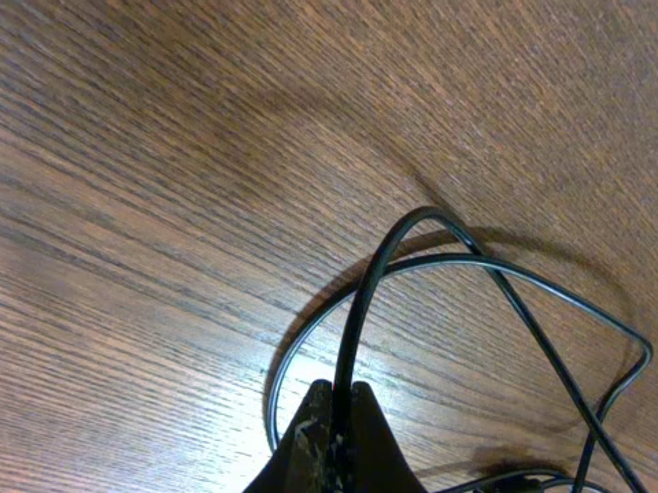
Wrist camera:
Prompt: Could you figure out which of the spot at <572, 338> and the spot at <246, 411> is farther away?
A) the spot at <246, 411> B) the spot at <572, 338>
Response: B

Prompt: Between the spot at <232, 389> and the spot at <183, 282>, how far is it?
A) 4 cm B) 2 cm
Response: A

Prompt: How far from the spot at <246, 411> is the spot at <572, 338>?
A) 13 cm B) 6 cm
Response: A

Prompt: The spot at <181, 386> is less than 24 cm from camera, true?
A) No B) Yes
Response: B

